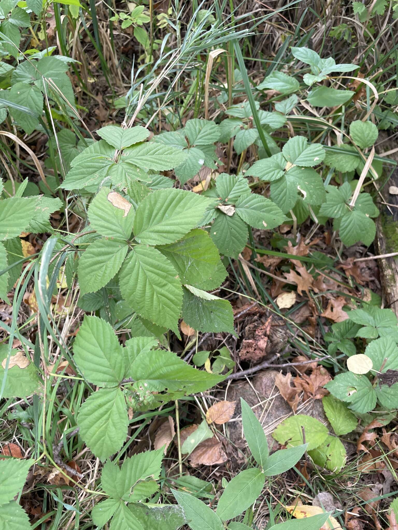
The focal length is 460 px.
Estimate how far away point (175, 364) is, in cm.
45.1
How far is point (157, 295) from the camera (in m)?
0.46
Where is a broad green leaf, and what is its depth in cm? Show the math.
Pixel: (171, 373)
Endpoints: (133, 363), (216, 383)
Span in the image = sqrt((216 - 133)^2 + (383 - 363)^2) = 85 px
Physical span: about 8.5 cm
Depth = focal length * physical span / span in the image = 460 * 8.5 / 85 = 46.0 cm
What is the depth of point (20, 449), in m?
0.61
